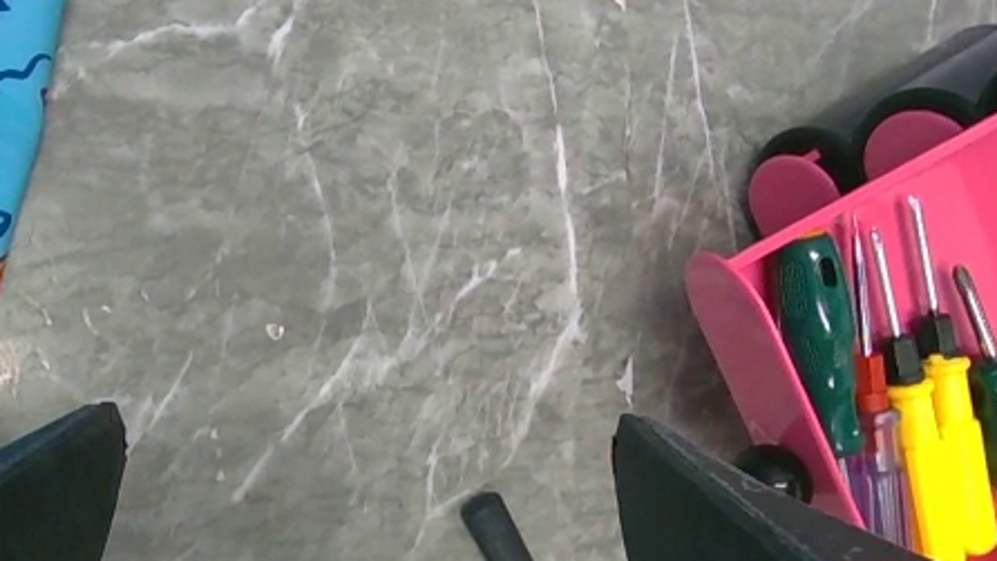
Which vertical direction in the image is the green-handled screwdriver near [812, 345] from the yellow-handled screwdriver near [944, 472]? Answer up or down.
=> Up
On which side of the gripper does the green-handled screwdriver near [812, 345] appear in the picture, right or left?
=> Right
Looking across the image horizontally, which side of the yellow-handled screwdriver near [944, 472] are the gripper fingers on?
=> Left
